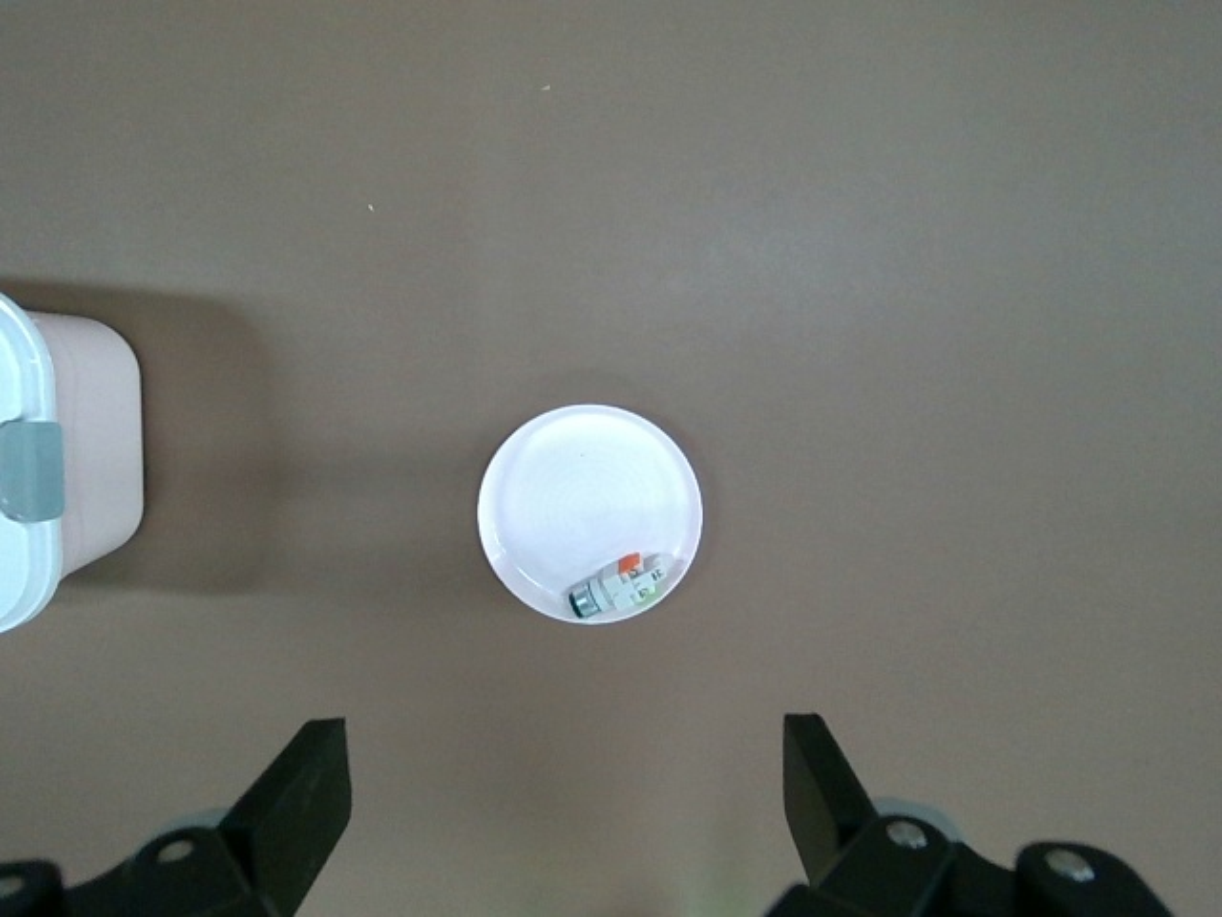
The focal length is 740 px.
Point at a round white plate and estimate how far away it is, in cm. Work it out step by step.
Pixel: (587, 488)
Edge pixels: (478, 514), (701, 514)
Apparent size = 701 - 478 = 223 px
Actual size: about 18.5 cm
Distance from the camera = focal length * actual size / apparent size = 740 * 18.5 / 223 = 61.4 cm
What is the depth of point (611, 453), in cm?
61.3
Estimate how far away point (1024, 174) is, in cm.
57.8
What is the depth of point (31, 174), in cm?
59.1
